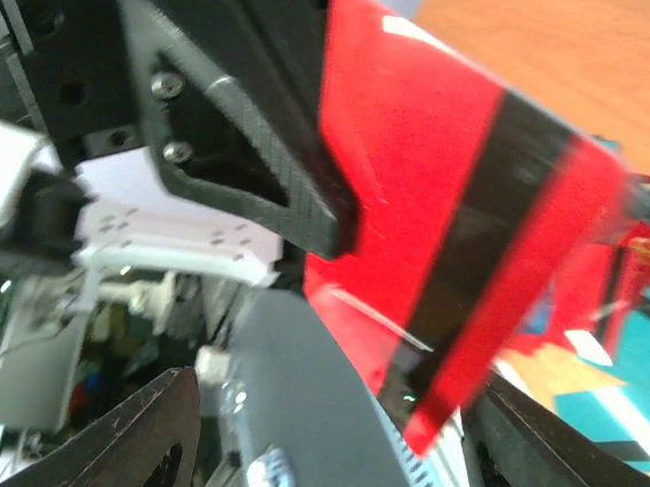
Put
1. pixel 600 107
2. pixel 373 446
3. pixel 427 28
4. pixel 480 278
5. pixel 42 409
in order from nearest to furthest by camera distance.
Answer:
pixel 480 278
pixel 600 107
pixel 373 446
pixel 427 28
pixel 42 409

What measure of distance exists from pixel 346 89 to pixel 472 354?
0.049m

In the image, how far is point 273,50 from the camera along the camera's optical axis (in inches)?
3.96

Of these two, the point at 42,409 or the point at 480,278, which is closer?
the point at 480,278

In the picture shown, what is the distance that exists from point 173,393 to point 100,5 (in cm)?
9.2

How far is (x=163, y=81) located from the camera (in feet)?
0.360

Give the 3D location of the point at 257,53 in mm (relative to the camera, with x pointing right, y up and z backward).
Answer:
(-15, 42, -97)

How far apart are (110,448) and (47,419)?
1.011m

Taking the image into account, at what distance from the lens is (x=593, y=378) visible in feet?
1.074

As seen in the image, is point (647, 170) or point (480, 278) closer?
point (480, 278)

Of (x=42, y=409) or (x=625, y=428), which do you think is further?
(x=42, y=409)

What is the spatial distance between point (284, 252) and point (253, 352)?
0.436m

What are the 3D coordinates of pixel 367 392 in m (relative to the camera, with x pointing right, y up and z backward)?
(0.052, -0.180, -0.545)

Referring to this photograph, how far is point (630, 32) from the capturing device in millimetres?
352

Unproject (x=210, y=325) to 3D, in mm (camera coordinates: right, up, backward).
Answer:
(-290, -207, -1141)

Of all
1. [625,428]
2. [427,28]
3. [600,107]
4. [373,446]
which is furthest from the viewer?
[427,28]

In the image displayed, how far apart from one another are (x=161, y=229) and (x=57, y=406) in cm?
67.6

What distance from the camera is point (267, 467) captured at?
2.189 feet

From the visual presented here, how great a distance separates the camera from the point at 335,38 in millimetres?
73

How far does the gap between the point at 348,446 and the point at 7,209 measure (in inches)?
17.57

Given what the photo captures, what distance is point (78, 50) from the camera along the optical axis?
0.365 ft

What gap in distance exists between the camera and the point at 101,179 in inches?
27.75

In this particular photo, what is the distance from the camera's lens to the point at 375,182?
0.079m
